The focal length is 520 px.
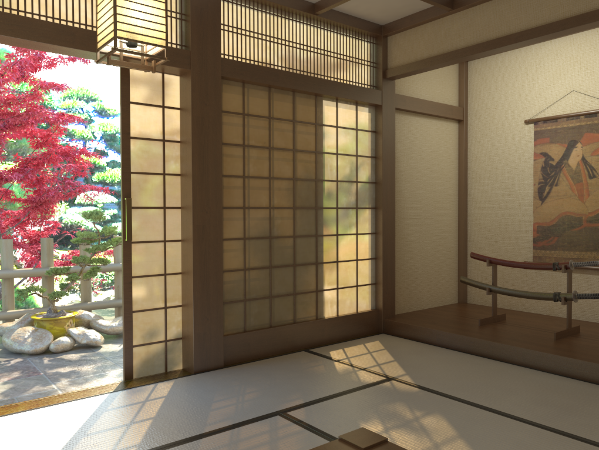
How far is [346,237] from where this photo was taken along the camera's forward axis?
4920 mm

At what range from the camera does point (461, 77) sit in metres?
5.93

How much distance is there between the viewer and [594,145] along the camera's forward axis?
16.1ft

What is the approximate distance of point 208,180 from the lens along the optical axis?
390 cm

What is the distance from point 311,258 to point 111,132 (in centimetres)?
648

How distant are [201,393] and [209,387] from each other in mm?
118

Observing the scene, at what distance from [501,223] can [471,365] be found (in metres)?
2.15

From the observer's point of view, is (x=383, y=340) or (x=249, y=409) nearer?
(x=249, y=409)

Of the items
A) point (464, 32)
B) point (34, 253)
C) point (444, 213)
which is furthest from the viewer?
point (34, 253)

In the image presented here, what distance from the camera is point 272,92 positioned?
436 centimetres

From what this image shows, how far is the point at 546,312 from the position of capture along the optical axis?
529 cm

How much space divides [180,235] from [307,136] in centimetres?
145

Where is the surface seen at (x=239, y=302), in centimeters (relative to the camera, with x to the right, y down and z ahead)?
(-48, 62, 419)

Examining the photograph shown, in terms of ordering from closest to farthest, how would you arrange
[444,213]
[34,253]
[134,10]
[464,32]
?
1. [134,10]
2. [464,32]
3. [444,213]
4. [34,253]

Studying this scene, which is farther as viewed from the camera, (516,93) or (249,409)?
(516,93)

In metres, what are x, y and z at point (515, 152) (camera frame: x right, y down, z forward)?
(2.29, -0.77, 5.52)

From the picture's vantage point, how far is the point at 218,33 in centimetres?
393

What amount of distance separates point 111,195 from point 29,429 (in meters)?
7.32

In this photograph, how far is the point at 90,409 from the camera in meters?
3.14

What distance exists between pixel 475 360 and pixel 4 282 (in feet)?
15.6

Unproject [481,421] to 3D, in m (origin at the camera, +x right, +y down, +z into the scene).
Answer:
(1.03, 1.11, 2.94)

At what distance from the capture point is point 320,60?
4684mm

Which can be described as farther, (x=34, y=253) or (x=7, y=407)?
(x=34, y=253)
